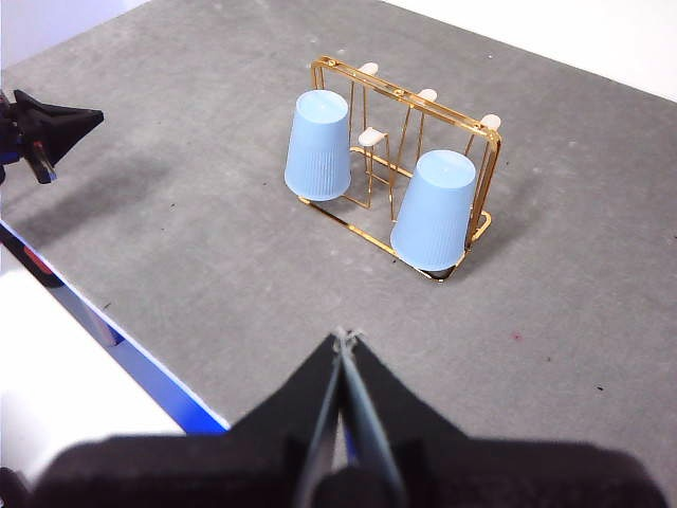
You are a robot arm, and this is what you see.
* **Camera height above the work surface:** 18.1 in
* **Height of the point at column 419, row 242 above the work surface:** 3.0 in
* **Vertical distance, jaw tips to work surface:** 13.2 in
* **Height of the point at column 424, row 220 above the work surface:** 4.0 in
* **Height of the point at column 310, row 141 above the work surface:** 5.1 in
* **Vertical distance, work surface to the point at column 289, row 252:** 0.0 in
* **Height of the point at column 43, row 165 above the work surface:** 4.1 in
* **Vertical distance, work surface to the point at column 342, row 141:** 4.8 in
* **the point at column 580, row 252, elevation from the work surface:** 0.0 in
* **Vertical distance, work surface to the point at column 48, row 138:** 4.8 in
